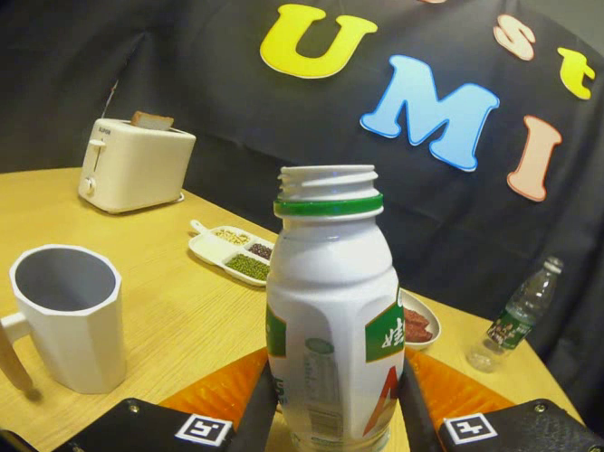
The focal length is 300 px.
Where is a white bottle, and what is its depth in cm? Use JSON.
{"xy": [335, 323], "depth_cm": 9.3}
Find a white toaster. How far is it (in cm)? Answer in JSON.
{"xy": [134, 171], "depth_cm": 44.7}
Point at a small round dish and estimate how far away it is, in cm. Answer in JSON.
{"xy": [419, 305], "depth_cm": 49.6}
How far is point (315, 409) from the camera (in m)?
0.10
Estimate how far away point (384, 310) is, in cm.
10.1
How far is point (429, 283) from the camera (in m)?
0.85
